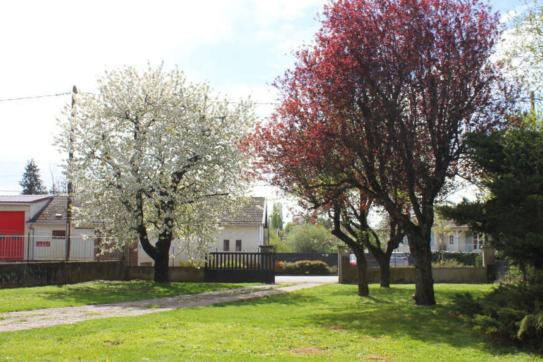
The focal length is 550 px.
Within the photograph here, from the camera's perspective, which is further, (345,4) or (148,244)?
(148,244)

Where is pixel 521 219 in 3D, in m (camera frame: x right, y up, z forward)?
(5.37, -0.83, 11.57)

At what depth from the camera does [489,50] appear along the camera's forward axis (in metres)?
15.1

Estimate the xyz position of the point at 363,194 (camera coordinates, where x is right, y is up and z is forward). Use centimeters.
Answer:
(323, -49, 1915)

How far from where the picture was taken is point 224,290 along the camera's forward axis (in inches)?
888

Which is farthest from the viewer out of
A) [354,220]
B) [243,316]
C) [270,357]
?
[354,220]

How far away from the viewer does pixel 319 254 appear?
48472 millimetres

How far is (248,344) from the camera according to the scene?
8945 millimetres

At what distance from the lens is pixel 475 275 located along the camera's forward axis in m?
26.7

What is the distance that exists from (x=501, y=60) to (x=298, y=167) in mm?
6239

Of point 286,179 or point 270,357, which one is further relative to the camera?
point 286,179

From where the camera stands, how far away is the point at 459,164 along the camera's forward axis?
1606 cm

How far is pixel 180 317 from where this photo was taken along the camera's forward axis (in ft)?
41.6

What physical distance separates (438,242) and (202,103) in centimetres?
4761

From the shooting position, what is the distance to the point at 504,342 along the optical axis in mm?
9448

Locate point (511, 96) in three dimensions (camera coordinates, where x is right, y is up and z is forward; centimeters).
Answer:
(669, 236, 1514)

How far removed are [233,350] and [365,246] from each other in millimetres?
13285

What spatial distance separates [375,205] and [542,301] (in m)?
10.4

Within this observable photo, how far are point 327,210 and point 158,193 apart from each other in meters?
7.99

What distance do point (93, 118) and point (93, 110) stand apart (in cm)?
47

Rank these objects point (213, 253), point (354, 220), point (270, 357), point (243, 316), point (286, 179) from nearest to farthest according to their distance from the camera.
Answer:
point (270, 357) → point (243, 316) → point (286, 179) → point (354, 220) → point (213, 253)

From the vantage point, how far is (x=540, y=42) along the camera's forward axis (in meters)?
12.6

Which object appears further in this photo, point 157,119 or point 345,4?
point 157,119
